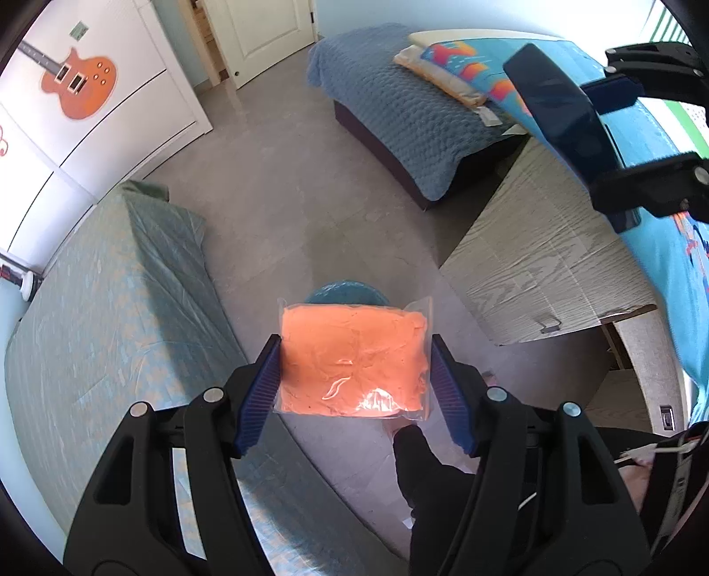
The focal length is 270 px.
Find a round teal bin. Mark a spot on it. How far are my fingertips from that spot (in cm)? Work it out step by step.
Where the fingertips would meet: at (356, 349), depth ~ 13.1 cm
Round teal bin: at (343, 290), depth ~ 70.5 cm
Forward = object depth - fingertip depth = 70.5 - 13.1 = 57.4 cm
Right of the fingertips ~ -3.4 cm
Down from the fingertips ~ -0.3 cm
Total distance = sqrt(forward**2 + right**2 + down**2) = sqrt(57.4**2 + (-3.4)**2 + (-0.3)**2) = 57.5 cm
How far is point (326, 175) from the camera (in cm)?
109.3
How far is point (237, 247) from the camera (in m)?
1.00
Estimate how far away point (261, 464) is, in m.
0.50
